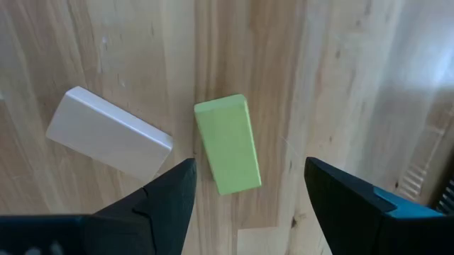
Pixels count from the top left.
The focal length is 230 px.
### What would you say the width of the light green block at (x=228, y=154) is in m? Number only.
0.029

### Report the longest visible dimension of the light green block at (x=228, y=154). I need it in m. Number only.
0.062

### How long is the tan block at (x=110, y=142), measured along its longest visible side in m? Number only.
0.064

